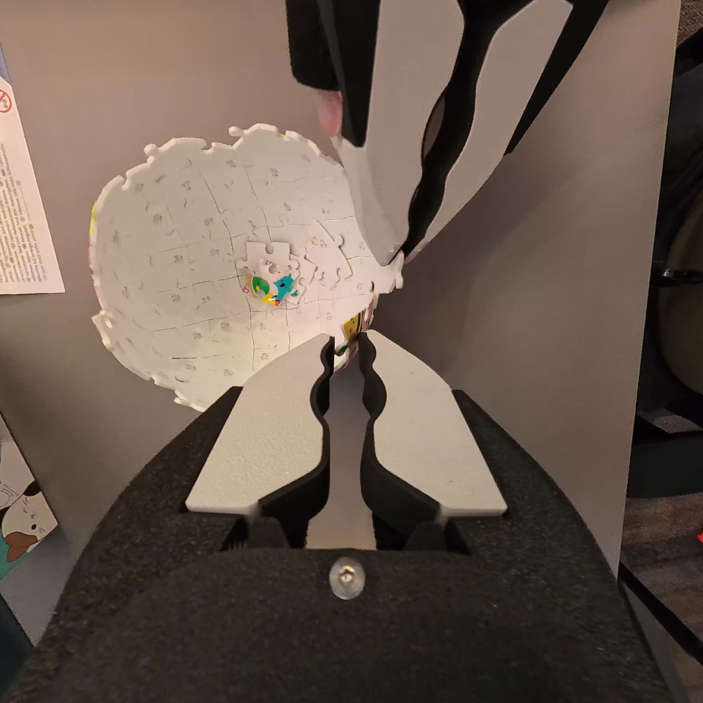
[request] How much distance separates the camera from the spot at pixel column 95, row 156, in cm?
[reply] 19.8
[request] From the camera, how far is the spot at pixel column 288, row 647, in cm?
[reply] 4.2
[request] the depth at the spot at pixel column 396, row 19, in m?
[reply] 0.082
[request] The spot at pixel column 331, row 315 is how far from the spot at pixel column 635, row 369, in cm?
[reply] 26.0
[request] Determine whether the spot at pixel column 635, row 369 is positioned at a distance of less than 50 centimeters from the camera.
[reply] yes
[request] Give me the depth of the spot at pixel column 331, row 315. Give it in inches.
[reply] 7.5
